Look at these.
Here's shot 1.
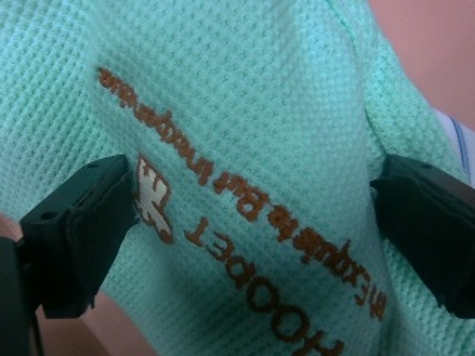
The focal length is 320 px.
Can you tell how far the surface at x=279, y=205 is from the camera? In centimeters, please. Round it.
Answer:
7
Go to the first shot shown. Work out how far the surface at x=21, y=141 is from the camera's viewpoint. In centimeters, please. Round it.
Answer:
9
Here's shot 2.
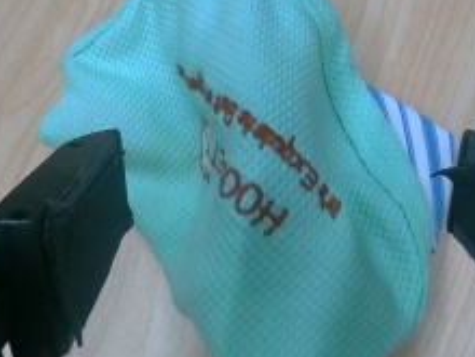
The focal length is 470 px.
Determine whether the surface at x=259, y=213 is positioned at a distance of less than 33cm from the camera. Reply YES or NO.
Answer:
YES
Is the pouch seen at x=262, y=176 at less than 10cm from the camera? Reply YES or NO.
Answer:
NO
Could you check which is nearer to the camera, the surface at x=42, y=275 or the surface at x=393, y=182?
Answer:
surface at x=42, y=275
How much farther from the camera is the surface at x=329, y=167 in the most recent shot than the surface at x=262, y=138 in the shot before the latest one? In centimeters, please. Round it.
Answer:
7
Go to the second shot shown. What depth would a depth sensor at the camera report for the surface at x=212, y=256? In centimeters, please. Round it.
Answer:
14
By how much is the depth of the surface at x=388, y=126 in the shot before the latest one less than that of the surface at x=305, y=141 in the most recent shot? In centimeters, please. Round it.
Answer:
4
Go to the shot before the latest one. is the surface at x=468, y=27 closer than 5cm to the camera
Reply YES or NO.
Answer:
NO
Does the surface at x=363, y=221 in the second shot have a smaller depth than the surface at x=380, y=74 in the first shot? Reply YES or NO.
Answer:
NO
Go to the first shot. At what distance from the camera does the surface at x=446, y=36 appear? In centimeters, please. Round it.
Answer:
11
